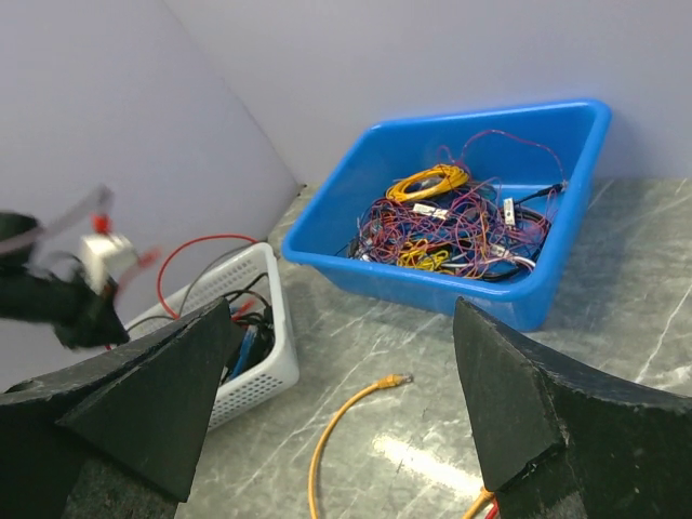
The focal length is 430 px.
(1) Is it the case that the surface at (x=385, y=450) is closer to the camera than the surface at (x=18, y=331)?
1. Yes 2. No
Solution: 1
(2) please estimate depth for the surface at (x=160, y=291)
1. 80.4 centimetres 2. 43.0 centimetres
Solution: 1
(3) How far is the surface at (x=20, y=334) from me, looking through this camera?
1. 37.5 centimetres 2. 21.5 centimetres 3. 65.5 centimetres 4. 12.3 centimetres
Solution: 3
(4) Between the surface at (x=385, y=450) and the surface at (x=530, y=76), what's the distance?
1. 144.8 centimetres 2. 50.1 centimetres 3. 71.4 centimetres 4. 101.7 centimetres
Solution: 2
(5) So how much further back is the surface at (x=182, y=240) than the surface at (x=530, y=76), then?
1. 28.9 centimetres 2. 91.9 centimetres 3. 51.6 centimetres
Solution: 1
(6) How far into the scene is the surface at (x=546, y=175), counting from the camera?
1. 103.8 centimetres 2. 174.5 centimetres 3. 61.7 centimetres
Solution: 3
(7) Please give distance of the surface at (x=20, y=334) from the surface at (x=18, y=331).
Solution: 0.6 centimetres
